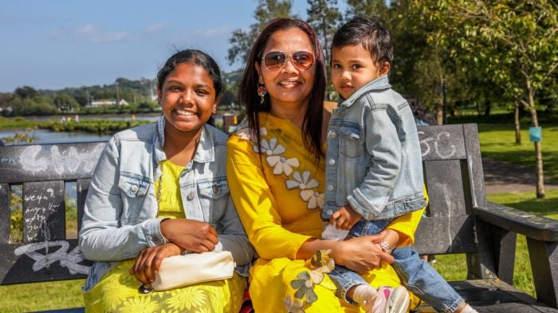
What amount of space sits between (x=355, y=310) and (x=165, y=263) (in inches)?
33.2

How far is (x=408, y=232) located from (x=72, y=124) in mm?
77487

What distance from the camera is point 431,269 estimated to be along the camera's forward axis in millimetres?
2832

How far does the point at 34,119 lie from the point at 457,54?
7312cm

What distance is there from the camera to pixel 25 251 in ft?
11.2

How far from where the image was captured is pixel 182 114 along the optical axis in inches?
122

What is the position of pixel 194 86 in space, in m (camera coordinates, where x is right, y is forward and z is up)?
(-0.43, 3.13, 0.35)

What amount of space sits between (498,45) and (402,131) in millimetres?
10221

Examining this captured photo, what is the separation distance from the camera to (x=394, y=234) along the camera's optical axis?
2773 millimetres

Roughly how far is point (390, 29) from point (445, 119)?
16.9 feet

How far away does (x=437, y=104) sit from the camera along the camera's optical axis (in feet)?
99.3

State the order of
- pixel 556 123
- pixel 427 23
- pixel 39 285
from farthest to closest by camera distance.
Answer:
pixel 556 123
pixel 427 23
pixel 39 285

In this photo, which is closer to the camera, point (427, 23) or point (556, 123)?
point (427, 23)

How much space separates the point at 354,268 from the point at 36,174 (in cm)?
195

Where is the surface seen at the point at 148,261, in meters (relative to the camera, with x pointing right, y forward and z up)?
(-0.58, 2.74, -0.47)

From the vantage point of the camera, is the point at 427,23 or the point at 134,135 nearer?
the point at 134,135

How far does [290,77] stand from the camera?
3047mm

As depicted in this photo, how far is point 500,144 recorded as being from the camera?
2673 centimetres

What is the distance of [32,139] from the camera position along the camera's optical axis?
1016 cm

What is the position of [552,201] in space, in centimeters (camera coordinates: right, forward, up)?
(535, 1205, -88)

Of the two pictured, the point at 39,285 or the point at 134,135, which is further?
the point at 39,285

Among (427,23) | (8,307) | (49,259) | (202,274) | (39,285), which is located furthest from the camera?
(427,23)

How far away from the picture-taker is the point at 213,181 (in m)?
3.12
